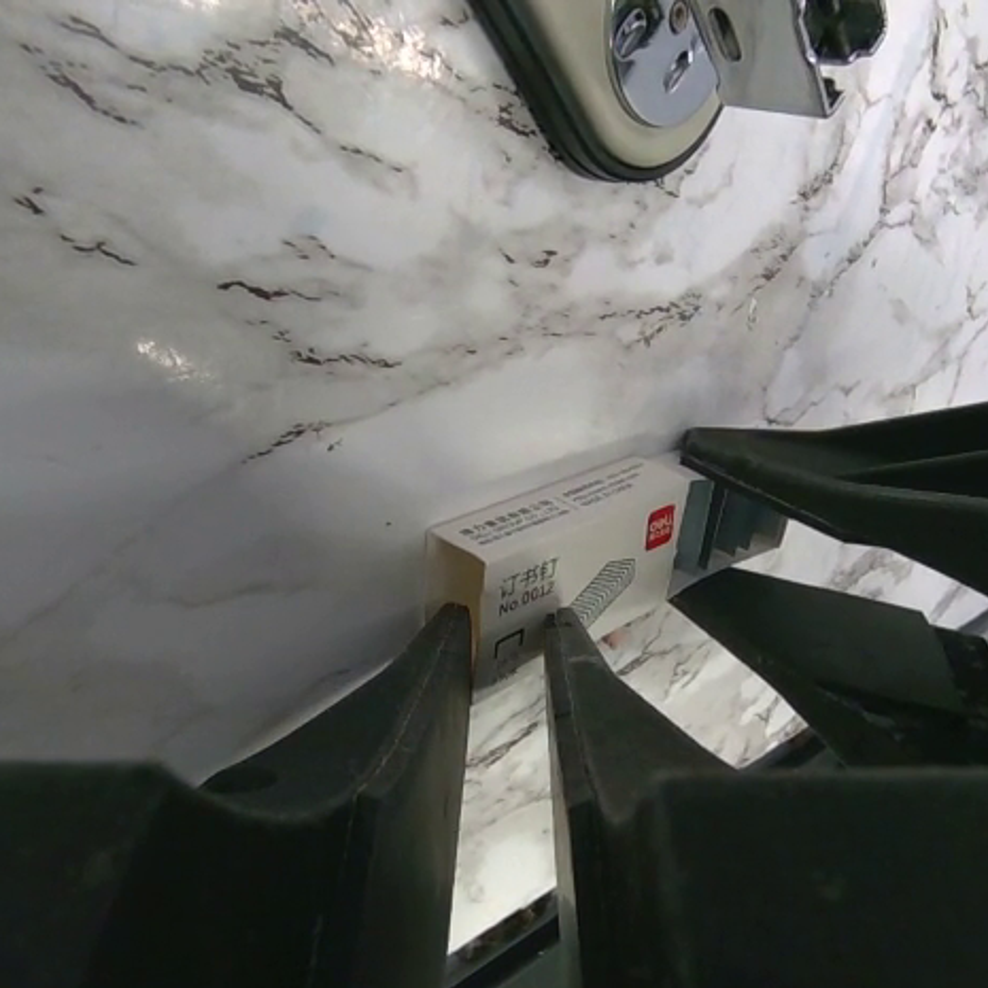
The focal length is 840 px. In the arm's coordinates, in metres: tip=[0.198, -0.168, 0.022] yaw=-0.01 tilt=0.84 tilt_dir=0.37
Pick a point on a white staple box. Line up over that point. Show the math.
White staple box: at (570, 555)
Going straight down, the gripper lands at: (507, 625)
Gap right in the image ≈ 0.012 m
Gap up in the image ≈ 0.011 m
Image right, in the arm's axes = (cos(yaw), sin(yaw)) = (cos(-0.01), sin(-0.01)) = (1.000, -0.010)
Image up, in the arm's axes = (-sin(yaw), cos(yaw)) = (0.010, 1.000)
Move = gap right × image right + gap up × image up = 0.012 × (1.000, -0.010) + 0.011 × (0.010, 1.000) = (0.012, 0.011) m
Target = tip + move = (0.198, -0.168) + (0.012, 0.011) = (0.210, -0.157) m
Length of the move = √(0.012² + 0.011²) = 0.016 m
Lined up before moving (within 0.02 m)? 0.016 < 0.02, so yes
